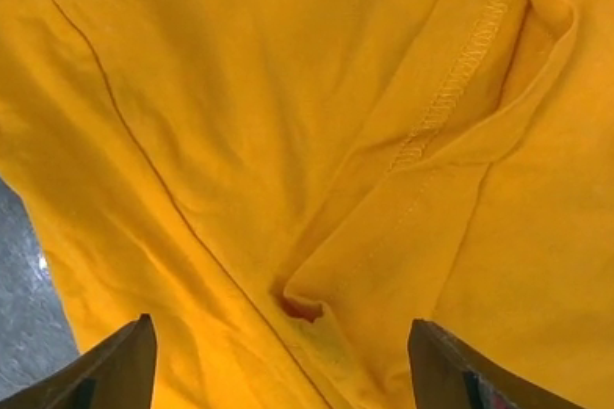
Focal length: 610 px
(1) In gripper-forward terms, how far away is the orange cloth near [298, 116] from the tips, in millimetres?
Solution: 79 millimetres
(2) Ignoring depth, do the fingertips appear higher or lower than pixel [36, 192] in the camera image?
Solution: lower
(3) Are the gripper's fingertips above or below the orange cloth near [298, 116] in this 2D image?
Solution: below
